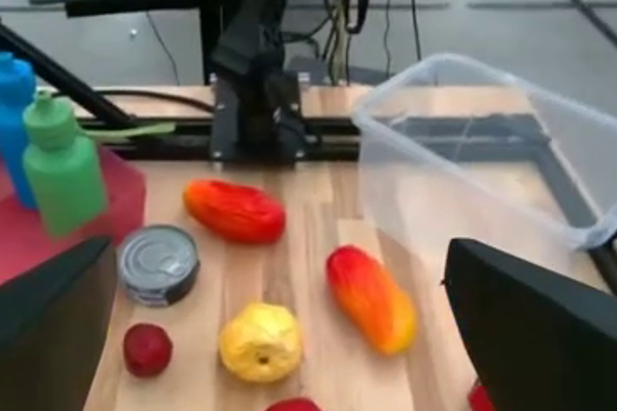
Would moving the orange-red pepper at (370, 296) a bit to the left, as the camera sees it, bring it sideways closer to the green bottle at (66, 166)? yes
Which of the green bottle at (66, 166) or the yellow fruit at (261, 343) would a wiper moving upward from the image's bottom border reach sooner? the yellow fruit
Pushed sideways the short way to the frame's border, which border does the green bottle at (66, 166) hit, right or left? left
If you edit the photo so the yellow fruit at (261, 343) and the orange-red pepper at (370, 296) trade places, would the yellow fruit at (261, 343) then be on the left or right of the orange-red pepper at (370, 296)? right
